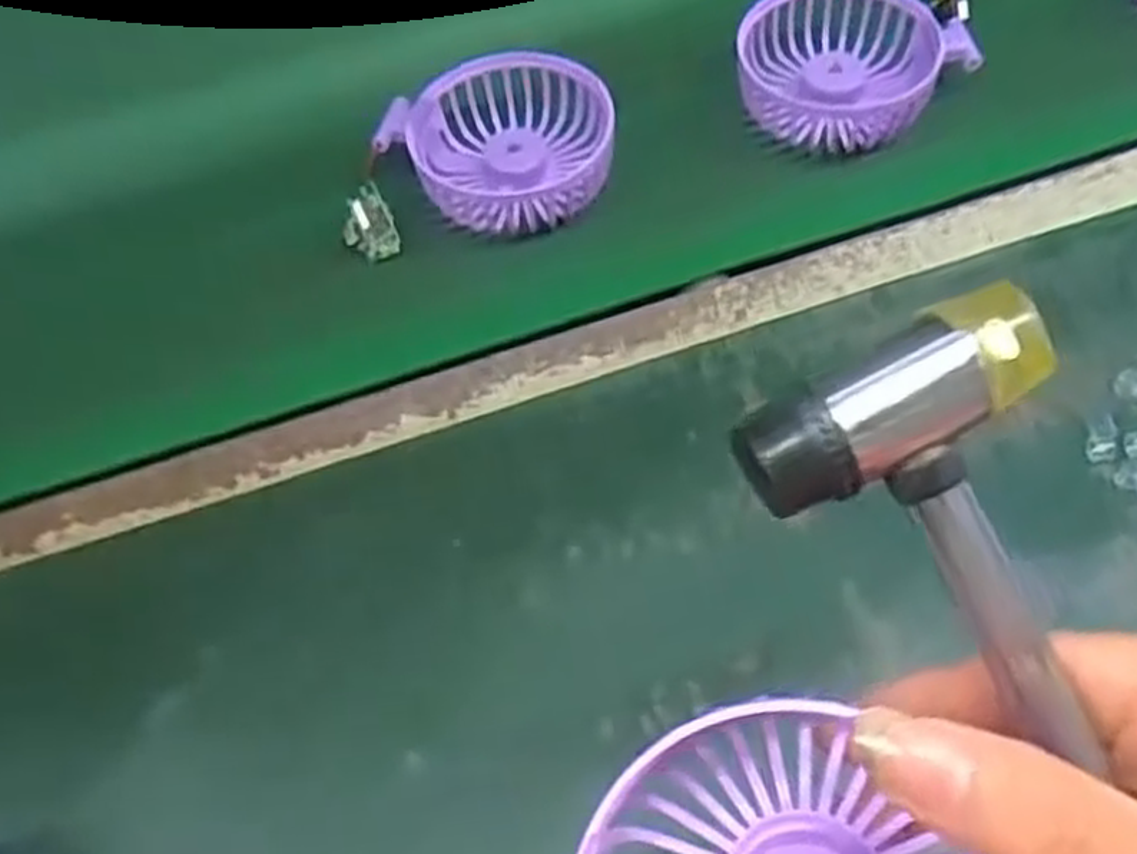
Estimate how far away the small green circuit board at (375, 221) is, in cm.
46.2
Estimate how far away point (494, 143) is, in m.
0.47
